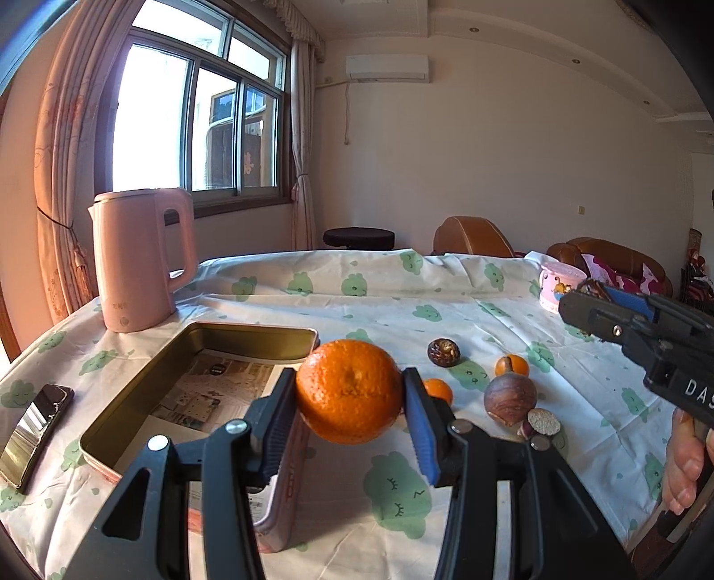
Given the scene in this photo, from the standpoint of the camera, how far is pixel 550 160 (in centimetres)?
184.7

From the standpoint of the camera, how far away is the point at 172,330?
336 millimetres

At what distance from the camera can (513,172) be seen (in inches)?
79.47

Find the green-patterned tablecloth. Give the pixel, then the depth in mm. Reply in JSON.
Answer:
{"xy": [402, 491], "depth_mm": 149}

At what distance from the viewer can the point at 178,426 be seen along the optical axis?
0.185m

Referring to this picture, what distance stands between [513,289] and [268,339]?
0.477m

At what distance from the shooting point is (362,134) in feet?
7.321

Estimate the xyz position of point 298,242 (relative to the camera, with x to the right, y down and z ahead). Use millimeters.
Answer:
(-464, -576, 2406)

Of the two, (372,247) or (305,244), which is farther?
(305,244)

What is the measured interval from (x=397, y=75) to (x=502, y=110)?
105.1cm

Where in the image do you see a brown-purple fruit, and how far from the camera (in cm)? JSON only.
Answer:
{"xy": [510, 399], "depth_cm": 18.1}

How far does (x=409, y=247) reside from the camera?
2555mm

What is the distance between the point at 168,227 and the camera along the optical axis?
1.076 meters

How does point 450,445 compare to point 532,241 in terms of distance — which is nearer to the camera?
point 450,445

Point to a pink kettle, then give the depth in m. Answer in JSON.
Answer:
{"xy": [143, 259], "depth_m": 0.318}

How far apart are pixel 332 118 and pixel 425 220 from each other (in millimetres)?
1372

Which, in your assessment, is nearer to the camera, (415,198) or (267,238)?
(267,238)

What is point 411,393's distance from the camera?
3.89 inches

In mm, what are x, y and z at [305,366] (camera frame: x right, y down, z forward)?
(-18, 25, 108)

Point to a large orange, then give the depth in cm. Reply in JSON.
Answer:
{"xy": [348, 393], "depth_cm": 9.7}

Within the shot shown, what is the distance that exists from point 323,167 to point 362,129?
54.0 centimetres

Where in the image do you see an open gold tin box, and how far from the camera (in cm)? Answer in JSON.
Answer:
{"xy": [147, 393], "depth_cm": 18.9}

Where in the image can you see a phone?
(34, 433)
